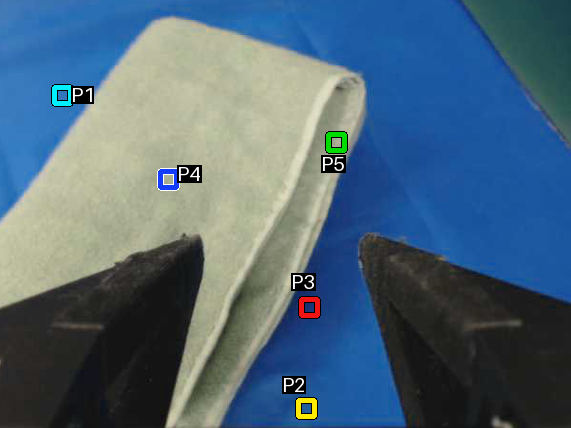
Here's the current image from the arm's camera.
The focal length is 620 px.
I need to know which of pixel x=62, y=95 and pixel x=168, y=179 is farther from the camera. Pixel x=62, y=95.
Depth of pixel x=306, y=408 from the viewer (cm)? Approximately 39.2 cm.
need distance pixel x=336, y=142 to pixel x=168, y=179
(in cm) Approximately 11.5 cm.
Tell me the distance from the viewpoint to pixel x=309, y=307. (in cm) Approximately 43.1 cm.
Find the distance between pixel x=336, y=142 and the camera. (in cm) Approximately 41.5 cm.
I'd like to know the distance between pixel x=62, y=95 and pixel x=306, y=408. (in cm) Approximately 31.5 cm.
